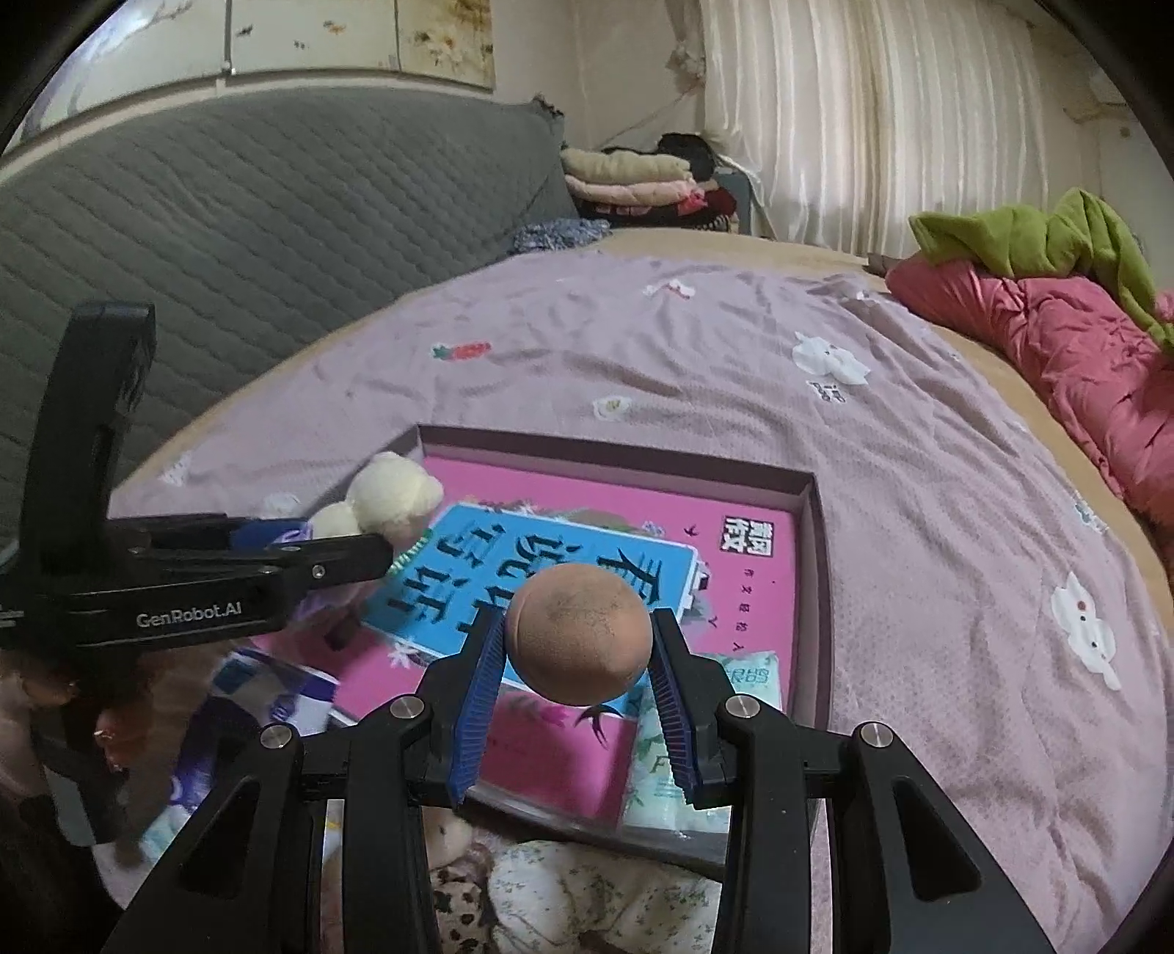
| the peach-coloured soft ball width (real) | 3.5 cm |
